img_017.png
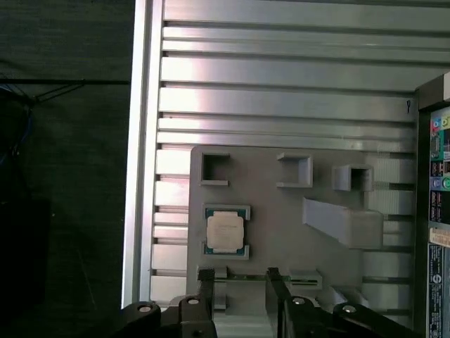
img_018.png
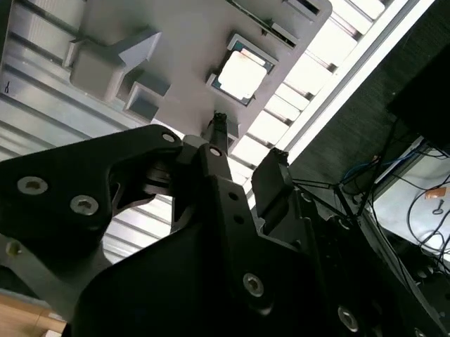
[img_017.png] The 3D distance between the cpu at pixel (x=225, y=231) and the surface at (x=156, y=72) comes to 21.7 centimetres.
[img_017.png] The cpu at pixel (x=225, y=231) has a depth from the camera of 33.0 centimetres.
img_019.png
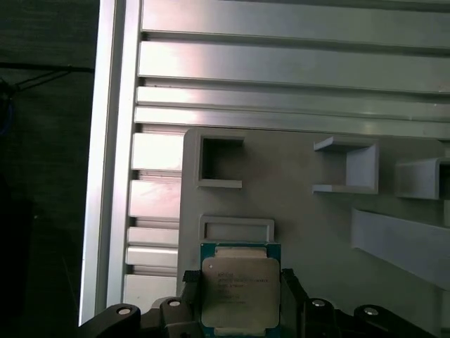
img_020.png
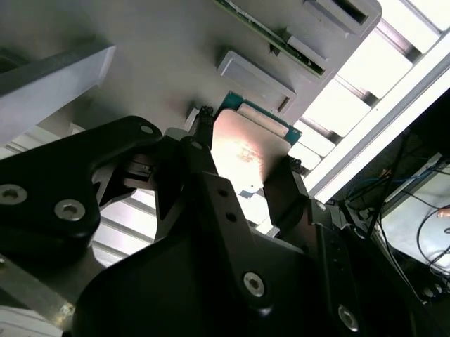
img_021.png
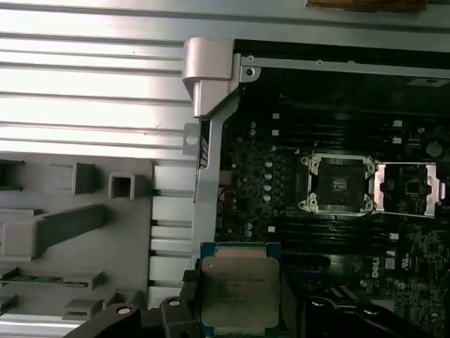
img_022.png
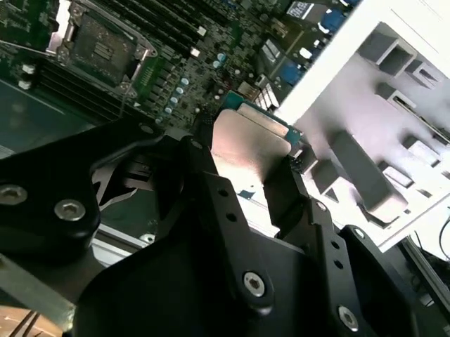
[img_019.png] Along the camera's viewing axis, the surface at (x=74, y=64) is 112.0 centimetres out.
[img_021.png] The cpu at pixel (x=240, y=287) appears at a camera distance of 15.0 centimetres.
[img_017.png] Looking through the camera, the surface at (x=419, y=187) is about 33.5 centimetres away.
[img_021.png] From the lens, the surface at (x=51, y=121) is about 37.0 centimetres away.
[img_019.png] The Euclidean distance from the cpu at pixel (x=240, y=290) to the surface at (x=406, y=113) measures 20.6 centimetres.
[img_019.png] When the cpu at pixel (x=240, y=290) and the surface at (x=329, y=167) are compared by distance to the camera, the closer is the cpu at pixel (x=240, y=290).
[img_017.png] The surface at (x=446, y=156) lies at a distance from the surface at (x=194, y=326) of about 34.8 centimetres.
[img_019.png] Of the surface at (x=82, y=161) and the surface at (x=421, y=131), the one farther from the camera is the surface at (x=82, y=161).
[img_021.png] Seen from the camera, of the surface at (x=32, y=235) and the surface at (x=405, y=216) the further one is the surface at (x=405, y=216).
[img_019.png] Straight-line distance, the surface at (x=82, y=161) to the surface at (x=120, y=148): 97.5 centimetres.
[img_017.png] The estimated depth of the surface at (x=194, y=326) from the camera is 9.1 centimetres.
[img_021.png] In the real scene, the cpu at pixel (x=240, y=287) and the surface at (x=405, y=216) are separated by 29.1 centimetres, point to point.
